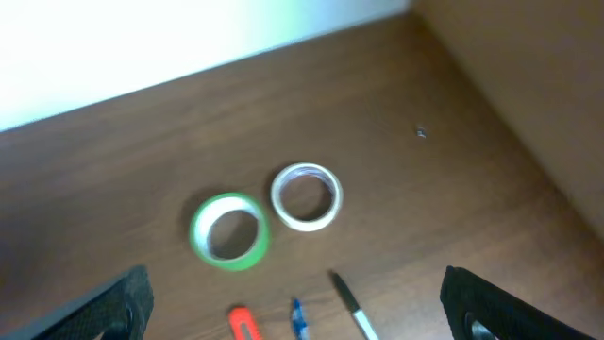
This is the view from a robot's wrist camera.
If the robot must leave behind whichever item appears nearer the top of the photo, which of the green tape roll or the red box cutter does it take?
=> the red box cutter
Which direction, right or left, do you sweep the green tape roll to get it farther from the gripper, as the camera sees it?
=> left
